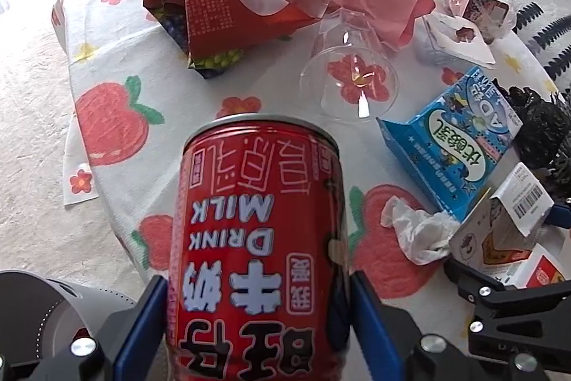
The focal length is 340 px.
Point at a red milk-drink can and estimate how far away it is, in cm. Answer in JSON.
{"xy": [258, 273], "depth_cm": 8.9}
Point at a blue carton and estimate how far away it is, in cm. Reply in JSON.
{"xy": [456, 141], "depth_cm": 20.0}
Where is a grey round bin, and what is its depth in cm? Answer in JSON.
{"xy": [20, 315], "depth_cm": 38.1}
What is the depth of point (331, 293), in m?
0.094
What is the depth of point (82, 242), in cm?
58.7
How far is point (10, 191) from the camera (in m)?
0.612
